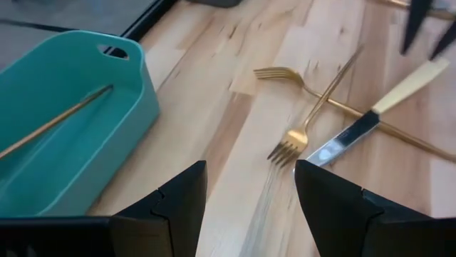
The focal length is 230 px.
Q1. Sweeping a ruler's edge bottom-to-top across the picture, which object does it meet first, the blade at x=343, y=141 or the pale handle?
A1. the blade

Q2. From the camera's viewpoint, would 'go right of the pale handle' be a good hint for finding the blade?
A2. no

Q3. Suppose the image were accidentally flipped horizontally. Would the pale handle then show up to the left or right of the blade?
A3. left

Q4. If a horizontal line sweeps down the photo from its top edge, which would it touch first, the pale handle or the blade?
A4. the pale handle

